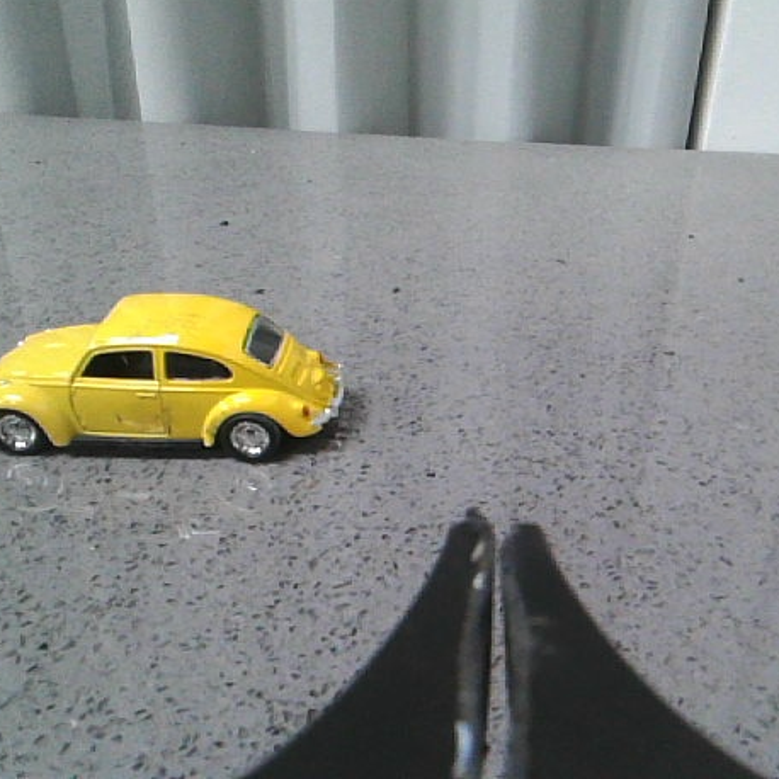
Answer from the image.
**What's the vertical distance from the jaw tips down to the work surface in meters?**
0.071 meters.

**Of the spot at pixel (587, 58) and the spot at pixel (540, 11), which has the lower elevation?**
The spot at pixel (587, 58).

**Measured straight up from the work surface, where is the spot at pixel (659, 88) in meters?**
0.042 meters.

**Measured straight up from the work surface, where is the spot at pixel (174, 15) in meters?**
0.072 meters.

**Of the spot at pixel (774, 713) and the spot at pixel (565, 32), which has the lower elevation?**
The spot at pixel (774, 713).

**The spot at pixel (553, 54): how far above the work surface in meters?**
0.059 meters.

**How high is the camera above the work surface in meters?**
0.154 meters.

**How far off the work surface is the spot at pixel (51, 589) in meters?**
0.000 meters.

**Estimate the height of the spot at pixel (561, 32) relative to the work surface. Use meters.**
0.074 meters.

